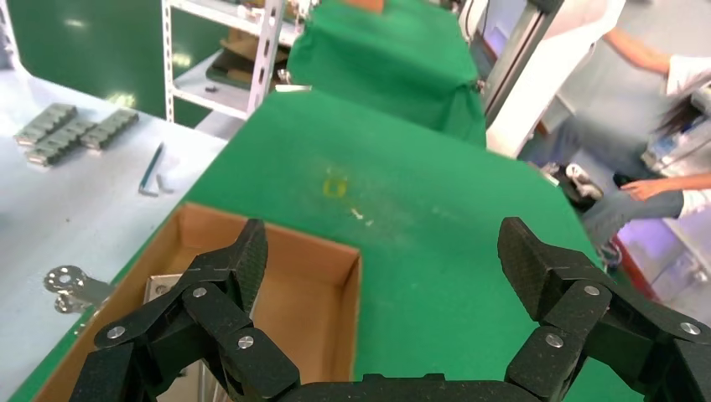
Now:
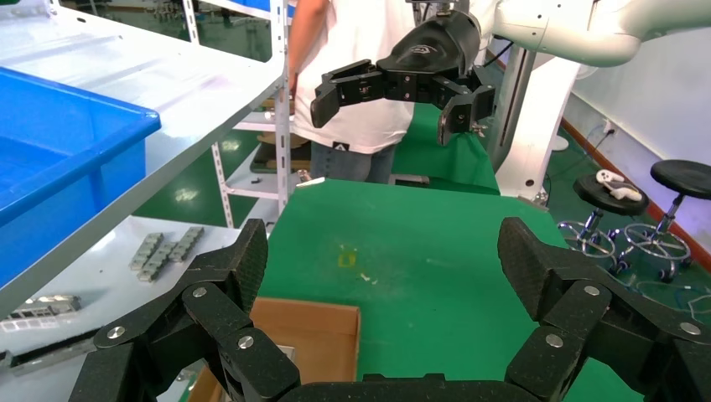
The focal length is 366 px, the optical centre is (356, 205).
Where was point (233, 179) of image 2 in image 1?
[183, 81]
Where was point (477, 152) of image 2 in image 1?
[474, 112]
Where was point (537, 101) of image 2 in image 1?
[535, 76]
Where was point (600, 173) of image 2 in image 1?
[571, 167]
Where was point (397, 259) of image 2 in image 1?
[398, 200]
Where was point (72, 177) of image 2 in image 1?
out of view
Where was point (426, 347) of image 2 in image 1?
[433, 316]
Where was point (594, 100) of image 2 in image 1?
[569, 98]
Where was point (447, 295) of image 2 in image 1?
[457, 255]
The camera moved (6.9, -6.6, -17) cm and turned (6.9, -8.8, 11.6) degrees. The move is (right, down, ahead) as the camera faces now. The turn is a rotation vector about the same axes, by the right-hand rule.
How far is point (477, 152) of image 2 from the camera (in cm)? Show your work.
Match in image 1: (474, 112)
Lens distortion: small
With the camera's turn undone = (474, 112) rotated by (-6.9, 8.8, -11.6) degrees = (517, 125)
Shift in x = 517 - 477 = 40 px
Pixels from centre = 517 - 356 = 161 px
Depth = (focal length * move right - pixels from centre * move ahead) / shift = (366 * 6.9 - 161 * (-17)) / 40 = (2525.4 - (-2737)) / 40 = 5262.4 / 40 = 131.6 cm
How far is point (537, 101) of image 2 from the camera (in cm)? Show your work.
Match in image 1: (535, 76)
Lens distortion: small
With the camera's turn undone = (535, 76) rotated by (-6.9, 8.8, -11.6) degrees = (573, 75)
Shift in x = 573 - 537 = 36 px
Pixels from centre = 573 - 356 = 217 px
Depth = (focal length * move right - pixels from centre * move ahead) / shift = (366 * 6.9 - 217 * (-17)) / 36 = (2525.4 - (-3689)) / 36 = 6214.4 / 36 = 172.6 cm
